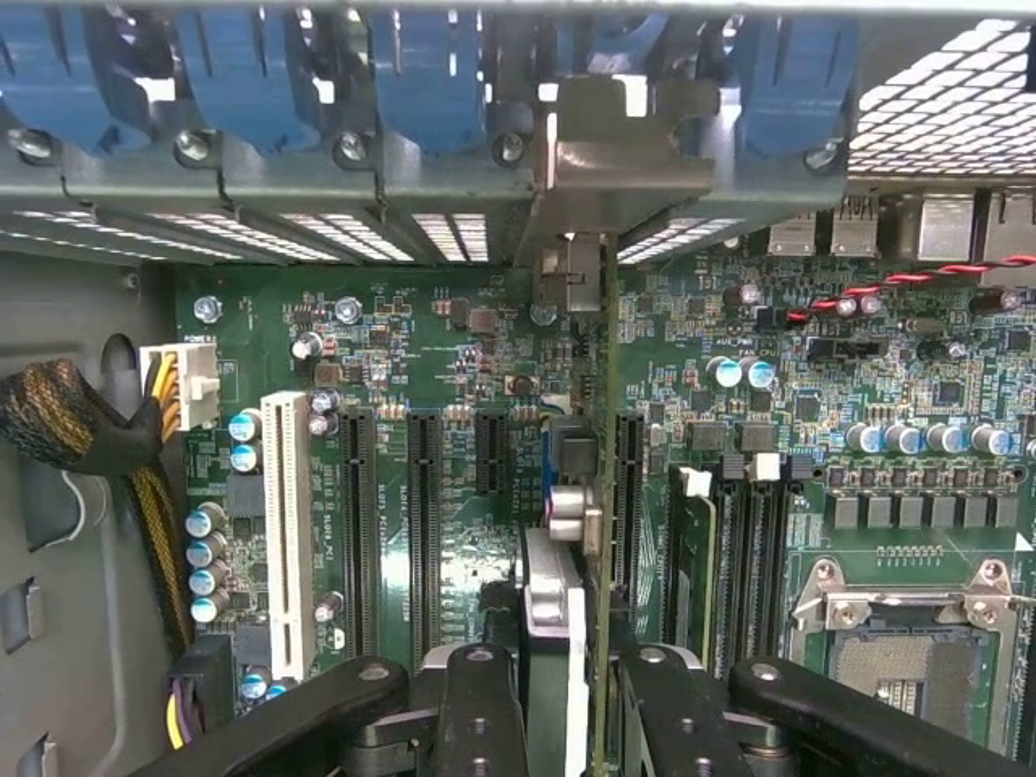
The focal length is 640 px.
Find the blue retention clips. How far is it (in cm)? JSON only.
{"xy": [429, 73], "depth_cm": 6.8}
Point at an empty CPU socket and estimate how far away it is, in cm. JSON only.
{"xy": [907, 649], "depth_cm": 20.7}
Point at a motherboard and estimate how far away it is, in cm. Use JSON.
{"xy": [471, 358], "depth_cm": 19.4}
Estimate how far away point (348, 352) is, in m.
0.192
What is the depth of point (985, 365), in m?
0.199
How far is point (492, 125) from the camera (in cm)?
8.1
